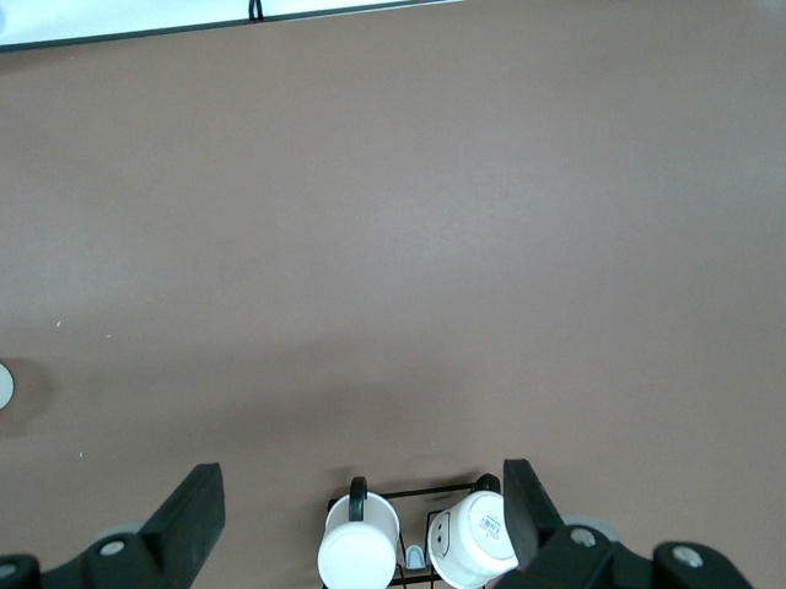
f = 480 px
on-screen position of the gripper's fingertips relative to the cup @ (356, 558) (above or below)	above
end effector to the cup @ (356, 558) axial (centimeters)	31.6
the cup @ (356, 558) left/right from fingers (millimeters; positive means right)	-29
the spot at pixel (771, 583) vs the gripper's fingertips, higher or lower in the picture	lower
